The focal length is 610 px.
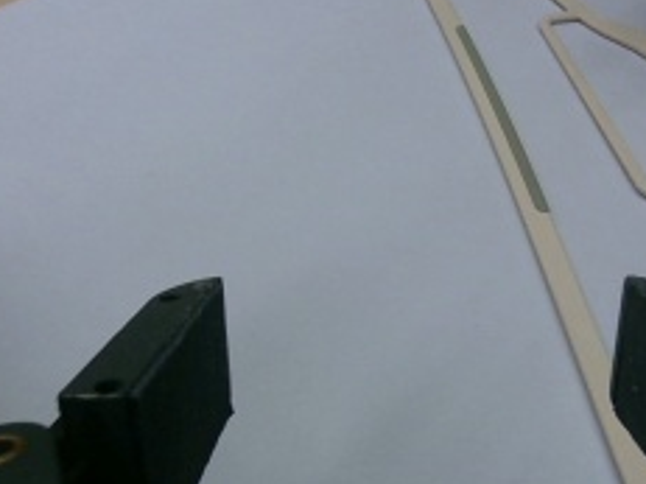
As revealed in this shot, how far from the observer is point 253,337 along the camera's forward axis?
0.237 metres

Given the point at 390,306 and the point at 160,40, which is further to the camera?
the point at 160,40

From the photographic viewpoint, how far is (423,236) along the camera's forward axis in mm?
262

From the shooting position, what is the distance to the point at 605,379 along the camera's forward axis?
8.30 inches

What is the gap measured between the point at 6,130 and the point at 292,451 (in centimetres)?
23.6

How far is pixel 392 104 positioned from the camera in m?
0.320

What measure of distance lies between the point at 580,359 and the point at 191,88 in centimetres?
24.4

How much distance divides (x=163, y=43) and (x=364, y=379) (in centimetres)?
25.1

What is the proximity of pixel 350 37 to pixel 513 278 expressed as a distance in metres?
0.190

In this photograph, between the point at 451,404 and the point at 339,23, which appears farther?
the point at 339,23

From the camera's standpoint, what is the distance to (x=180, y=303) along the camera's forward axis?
93mm

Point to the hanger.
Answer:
(510, 149)

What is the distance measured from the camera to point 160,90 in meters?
0.343

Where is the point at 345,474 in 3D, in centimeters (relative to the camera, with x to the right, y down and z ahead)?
(0.8, 7.8, 20.0)

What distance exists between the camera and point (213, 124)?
32.2cm

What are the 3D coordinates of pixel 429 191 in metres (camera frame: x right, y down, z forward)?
(0.050, -0.023, 0.279)

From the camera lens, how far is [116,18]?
0.395 m

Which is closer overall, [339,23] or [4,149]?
[4,149]
